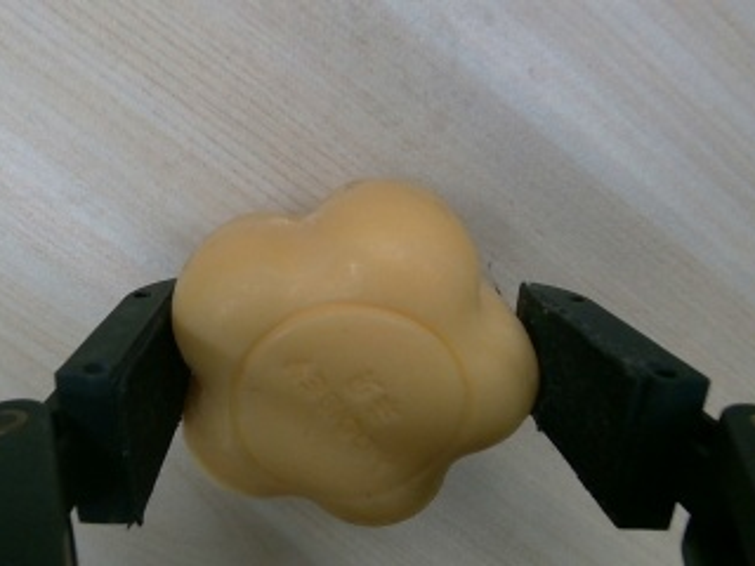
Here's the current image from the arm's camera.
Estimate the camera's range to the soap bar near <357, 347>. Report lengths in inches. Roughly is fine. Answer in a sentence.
In this image, the depth of the soap bar near <357, 347> is roughly 3 in.
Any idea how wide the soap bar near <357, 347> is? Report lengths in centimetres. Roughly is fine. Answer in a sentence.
The physical width of the soap bar near <357, 347> comes out to 6 cm.
